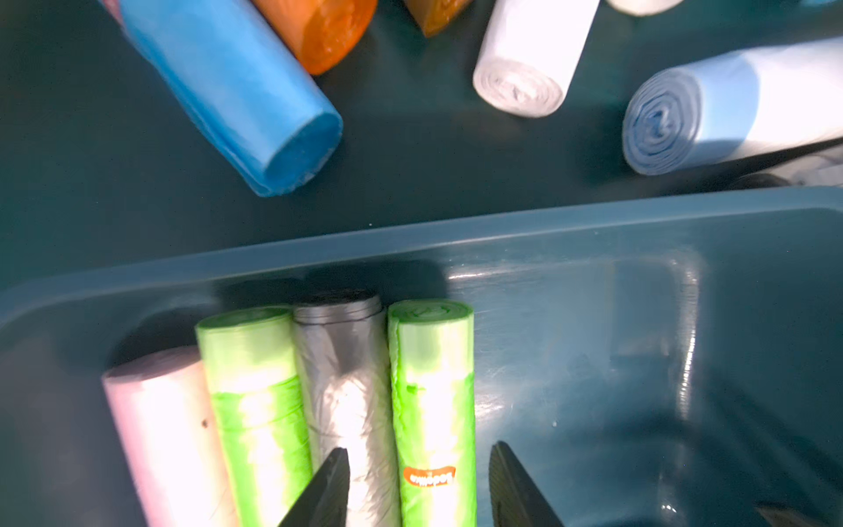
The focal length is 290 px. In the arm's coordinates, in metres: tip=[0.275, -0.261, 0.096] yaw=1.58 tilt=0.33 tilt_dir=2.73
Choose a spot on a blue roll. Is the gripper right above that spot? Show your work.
Blue roll: pixel (247, 92)
Where the gripper would land: (405, 389)
Offset right in the picture ≈ -0.056 m
Offset up in the picture ≈ 0.112 m
Picture right, in the arm's axes = (cos(yaw), sin(yaw)) = (cos(1.58), sin(1.58)) = (-0.009, 1.000)
Picture up, in the arm's axes = (-sin(yaw), cos(yaw)) = (-1.000, -0.009)
Move = offset right × picture right + offset up × picture up = -0.056 × (-0.009, 1.000) + 0.112 × (-1.000, -0.009) = (-0.111, -0.057) m
Goal = tip + move = (0.275, -0.261) + (-0.111, -0.057) = (0.164, -0.318) m
Distance to move = √((-0.111)² + (-0.057)²) = 0.125 m
Lined up (within 0.02 m)? 0.125 ≥ 0.02, so no
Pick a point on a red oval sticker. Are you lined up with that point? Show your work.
Red oval sticker: pixel (440, 476)
Where the gripper would land: (405, 389)
Offset right in the picture ≈ 0.016 m
Offset up in the picture ≈ -0.043 m
Picture right, in the arm's axes = (cos(yaw), sin(yaw)) = (cos(1.58), sin(1.58)) = (-0.009, 1.000)
Picture up, in the arm's axes = (-sin(yaw), cos(yaw)) = (-1.000, -0.009)
Move = offset right × picture right + offset up × picture up = 0.016 × (-0.009, 1.000) + (-0.043) × (-1.000, -0.009) = (0.043, 0.016) m
Goal = tip + move = (0.275, -0.261) + (0.043, 0.016) = (0.318, -0.245) m
Distance to move = √(0.043² + 0.016²) = 0.046 m
Lined up (within 0.02 m)? 0.046 ≥ 0.02, so no
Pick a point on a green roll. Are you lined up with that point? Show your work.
Green roll: pixel (431, 326)
Where the gripper would land: (405, 389)
Offset right in the picture ≈ 0.011 m
Offset up in the picture ≈ 0.027 m
Picture right, in the arm's axes = (cos(yaw), sin(yaw)) = (cos(1.58), sin(1.58)) = (-0.009, 1.000)
Picture up, in the arm's axes = (-sin(yaw), cos(yaw)) = (-1.000, -0.009)
Move = offset right × picture right + offset up × picture up = 0.011 × (-0.009, 1.000) + 0.027 × (-1.000, -0.009) = (-0.027, 0.011) m
Goal = tip + move = (0.275, -0.261) + (-0.027, 0.011) = (0.248, -0.250) m
Distance to move = √((-0.027)² + 0.011²) = 0.029 m
Lined up (within 0.02 m)? 0.029 ≥ 0.02, so no
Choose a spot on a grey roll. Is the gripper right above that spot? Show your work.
Grey roll: pixel (340, 321)
Where the gripper would land: (405, 389)
Offset right in the picture ≈ -0.027 m
Offset up in the picture ≈ 0.029 m
Picture right, in the arm's axes = (cos(yaw), sin(yaw)) = (cos(1.58), sin(1.58)) = (-0.009, 1.000)
Picture up, in the arm's axes = (-sin(yaw), cos(yaw)) = (-1.000, -0.009)
Move = offset right × picture right + offset up × picture up = -0.027 × (-0.009, 1.000) + 0.029 × (-1.000, -0.009) = (-0.029, -0.027) m
Goal = tip + move = (0.275, -0.261) + (-0.029, -0.027) = (0.246, -0.288) m
Distance to move = √((-0.029)² + (-0.027)²) = 0.040 m
Lined up (within 0.02 m)? 0.040 ≥ 0.02, so no
